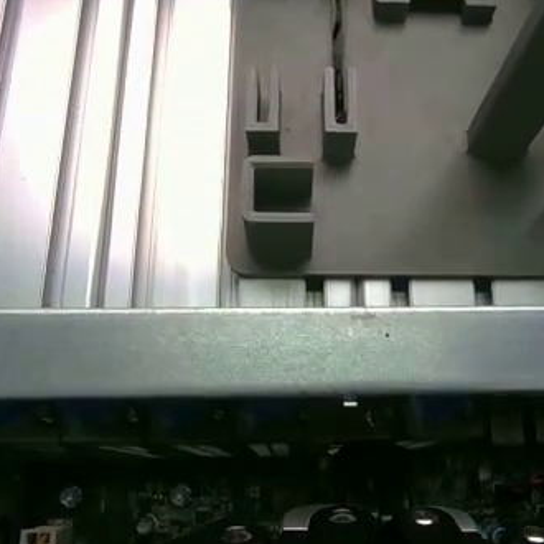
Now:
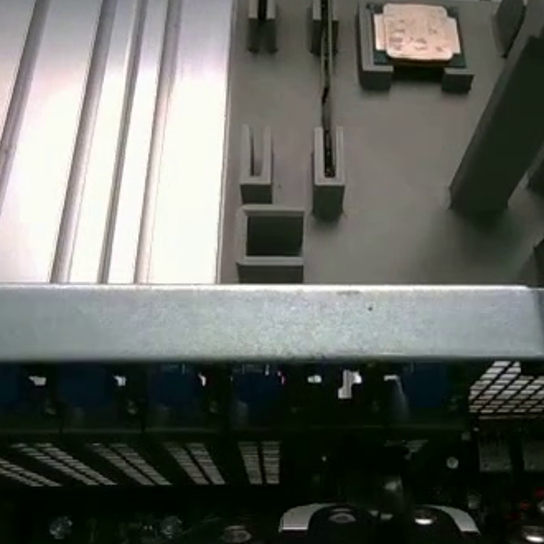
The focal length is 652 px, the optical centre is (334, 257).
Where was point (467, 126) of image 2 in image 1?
[488, 64]
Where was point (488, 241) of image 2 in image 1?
[505, 187]
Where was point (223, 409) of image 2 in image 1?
[229, 418]
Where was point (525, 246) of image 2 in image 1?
[543, 193]
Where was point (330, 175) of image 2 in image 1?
[341, 121]
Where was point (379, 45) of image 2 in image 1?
out of view
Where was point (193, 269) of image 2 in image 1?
[199, 221]
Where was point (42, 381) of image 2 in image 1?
hidden
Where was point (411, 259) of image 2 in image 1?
[423, 207]
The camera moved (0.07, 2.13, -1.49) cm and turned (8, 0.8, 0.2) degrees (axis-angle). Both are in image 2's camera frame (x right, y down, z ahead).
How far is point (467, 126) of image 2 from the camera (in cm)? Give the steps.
Match in image 1: (488, 64)
Lens distortion: small
Corrected for the turn = (488, 64) rotated by (-8, -0.8, -0.2) degrees = (473, 160)
Disparity in y = 160 − 126 = 34 px
Pixels from centre = 160 − 257 = -97 px
Depth = (focal length × move down − pixels from centre × move ahead) / disparity = (652 × 2.13 − (-97) × (-1.49)) / 34 = (1388.76 − 144.53) / 34 = 1244.23 / 34 = 36.6 cm
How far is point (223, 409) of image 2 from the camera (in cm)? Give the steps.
Match in image 1: (229, 418)
Lens distortion: small
Corrected for the turn = (229, 418) rotated by (-8, -0.8, -0.2) degrees = (215, 520)
Disparity in y = 520 − 409 = 111 px
Pixels from centre = 520 − 257 = 263 px
Depth = (focal length × move down − pixels from centre × move ahead) / disparity = (652 × 2.13 − 263 × (-1.49)) / 111 = (1388.76 − (-391.87)) / 111 = 1780.63 / 111 = 16.0 cm
